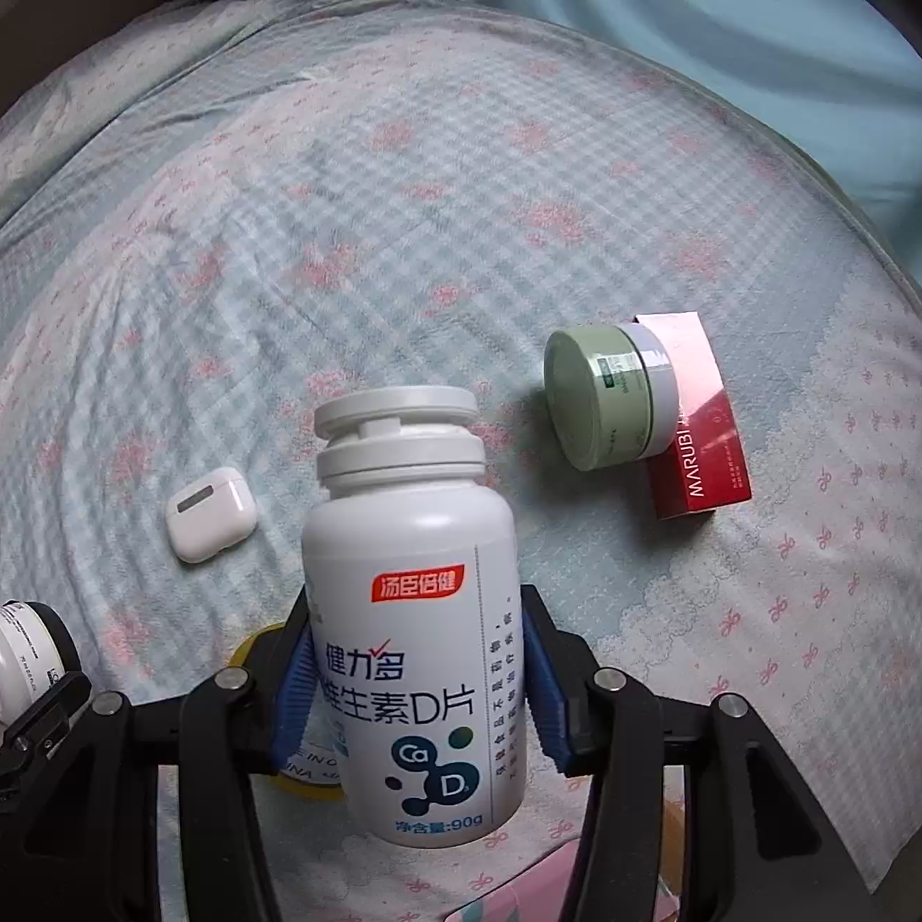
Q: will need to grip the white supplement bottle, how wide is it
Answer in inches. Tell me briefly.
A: Approximately 1.8 inches.
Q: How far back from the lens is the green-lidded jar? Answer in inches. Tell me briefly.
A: Looks like 6.4 inches.
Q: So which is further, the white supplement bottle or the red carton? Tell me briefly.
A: The red carton, by depth.
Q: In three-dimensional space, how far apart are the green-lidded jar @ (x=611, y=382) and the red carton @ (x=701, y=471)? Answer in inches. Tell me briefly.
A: approx 2.6 inches
